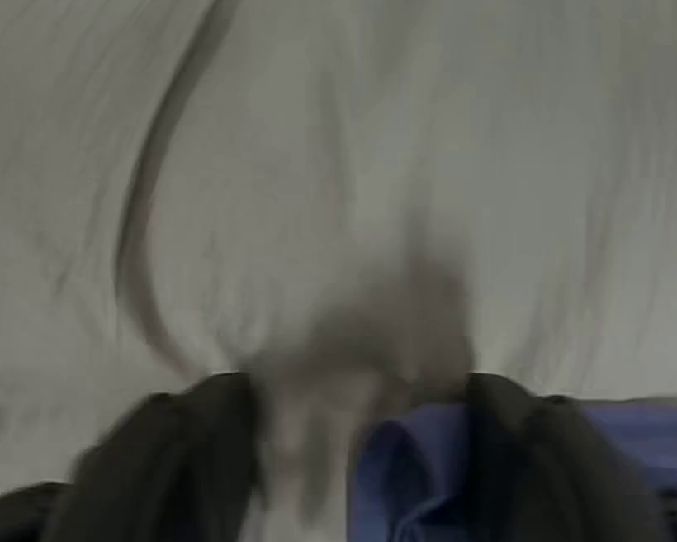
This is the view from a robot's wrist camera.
[request] How far apart, point to point, are the surface at column 414, row 273 and the surface at column 168, row 164 in millimetres?
[reply] 68mm
[request] What distance separates the surface at column 572, row 49 from the surface at column 461, row 240 in millimetres?
[reply] 71mm
[request] What's the distance to the surface at column 10, row 190 from the camera position in millimetres?
[reply] 114mm
[request] Q: distance between the surface at column 2, row 464 and the surface at column 12, row 440 in millimetres?
[reply] 9mm
[request] what is distance of the surface at column 12, row 440 to the camera
(in millimetres)
[reply] 107mm
[request] How far is the surface at column 168, row 164 from where the picture was taken in millimetres?
[reply] 115mm
